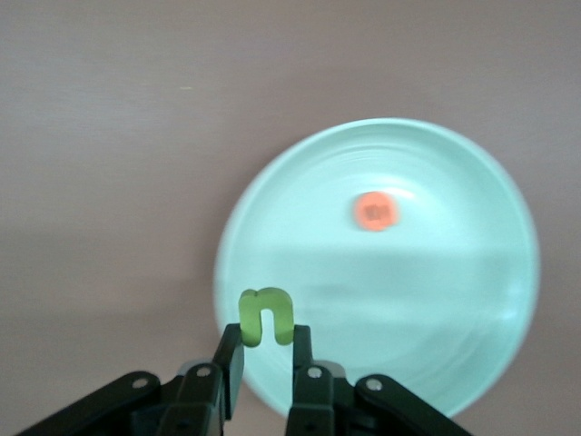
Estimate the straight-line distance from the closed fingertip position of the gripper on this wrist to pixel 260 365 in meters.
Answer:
0.07

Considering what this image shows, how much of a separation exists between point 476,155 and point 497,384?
0.554ft

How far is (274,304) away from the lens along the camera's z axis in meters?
0.15

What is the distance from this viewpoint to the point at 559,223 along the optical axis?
0.25 m

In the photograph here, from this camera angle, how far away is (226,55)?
8.54 inches

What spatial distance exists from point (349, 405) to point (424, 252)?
0.15 metres

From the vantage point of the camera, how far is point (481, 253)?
23.3 centimetres

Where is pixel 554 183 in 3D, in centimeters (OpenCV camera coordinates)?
(18.3, -2.6, 24.4)

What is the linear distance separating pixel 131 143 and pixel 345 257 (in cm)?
15.3

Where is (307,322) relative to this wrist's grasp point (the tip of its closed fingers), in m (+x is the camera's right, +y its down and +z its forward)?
(0.020, 0.008, 0.067)

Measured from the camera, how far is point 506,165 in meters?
0.24

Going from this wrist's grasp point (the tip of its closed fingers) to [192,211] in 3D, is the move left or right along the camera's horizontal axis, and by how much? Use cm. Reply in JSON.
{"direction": "left", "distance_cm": 5.3}

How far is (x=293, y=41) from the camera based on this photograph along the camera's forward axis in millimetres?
220

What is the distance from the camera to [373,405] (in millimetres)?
101

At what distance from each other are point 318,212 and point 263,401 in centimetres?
13.4

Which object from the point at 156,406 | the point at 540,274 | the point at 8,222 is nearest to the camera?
the point at 156,406

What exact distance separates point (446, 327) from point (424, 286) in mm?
34

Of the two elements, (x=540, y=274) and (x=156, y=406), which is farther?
(x=540, y=274)

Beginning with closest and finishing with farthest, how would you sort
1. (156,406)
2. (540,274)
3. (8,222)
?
(156,406)
(8,222)
(540,274)

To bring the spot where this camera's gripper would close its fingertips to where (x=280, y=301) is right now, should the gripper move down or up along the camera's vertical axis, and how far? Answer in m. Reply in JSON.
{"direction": "up", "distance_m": 0.024}

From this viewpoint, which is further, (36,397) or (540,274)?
(540,274)

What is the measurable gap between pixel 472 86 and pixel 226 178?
0.17m

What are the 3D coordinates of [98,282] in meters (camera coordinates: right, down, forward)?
(-0.124, 0.040, 0.222)

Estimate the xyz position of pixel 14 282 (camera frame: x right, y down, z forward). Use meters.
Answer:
(-0.174, 0.040, 0.218)

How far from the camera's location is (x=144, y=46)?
0.21 meters

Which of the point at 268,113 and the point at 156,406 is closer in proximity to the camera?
the point at 156,406

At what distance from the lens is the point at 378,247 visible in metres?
0.23
